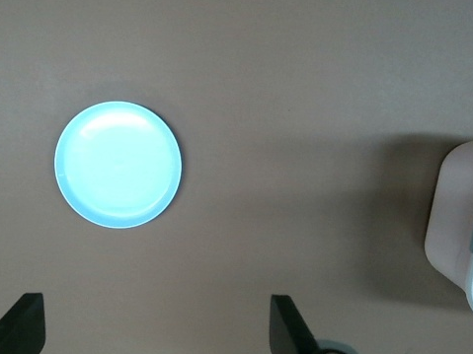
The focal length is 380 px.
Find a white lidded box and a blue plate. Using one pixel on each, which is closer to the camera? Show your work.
White lidded box: pixel (460, 227), depth ≈ 46.2 cm
Blue plate: pixel (118, 164), depth ≈ 57.0 cm
Comparison: 46.2 < 57.0
Closer to the camera: white lidded box
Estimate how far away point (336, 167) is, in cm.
55.8
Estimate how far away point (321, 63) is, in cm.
54.0
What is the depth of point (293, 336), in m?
0.118
